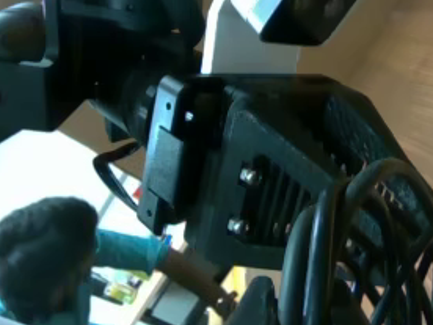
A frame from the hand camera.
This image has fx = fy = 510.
(1) What's the depth of the surface at (302,90) in this frame? Tell me briefly.
Solution: 21 cm or so.
(2) Need depth of the surface at (250,174) from the camera. Tell me briefly.
Solution: Maybe 18 cm.
(3) please estimate depth for the surface at (259,122)
Tell me briefly.
Solution: Around 17 cm.
